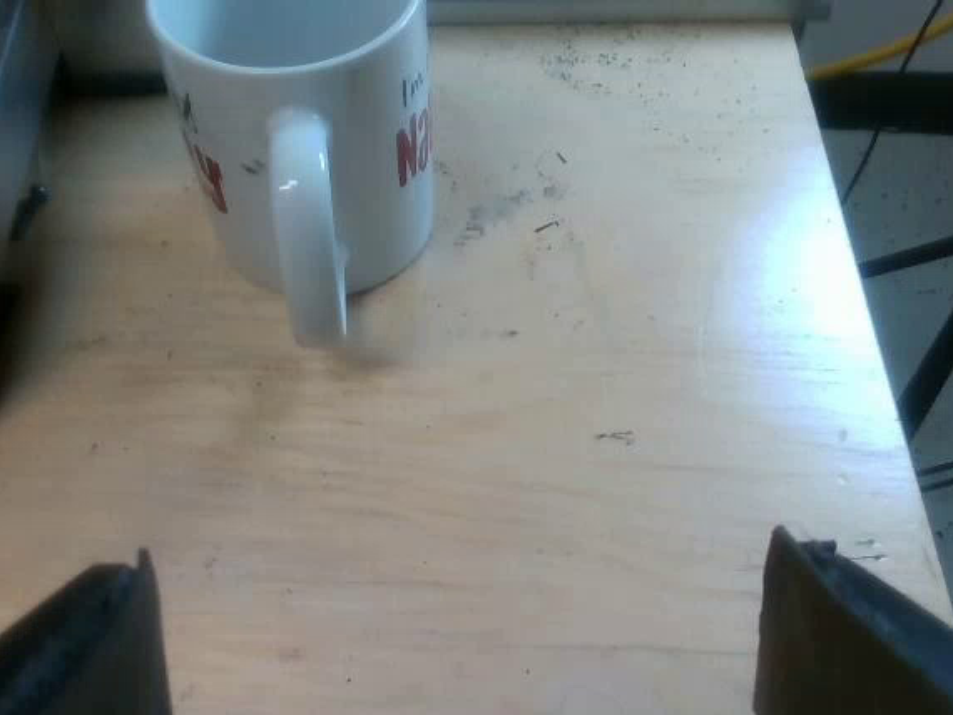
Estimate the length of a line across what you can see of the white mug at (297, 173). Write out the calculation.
True span ≈ 7.7 cm
Edges: (198, 173), (432, 173)
Apparent span = 432 − 198 = 234 px
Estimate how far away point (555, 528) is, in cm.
30.4
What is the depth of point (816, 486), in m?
0.311
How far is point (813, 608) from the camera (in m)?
0.097
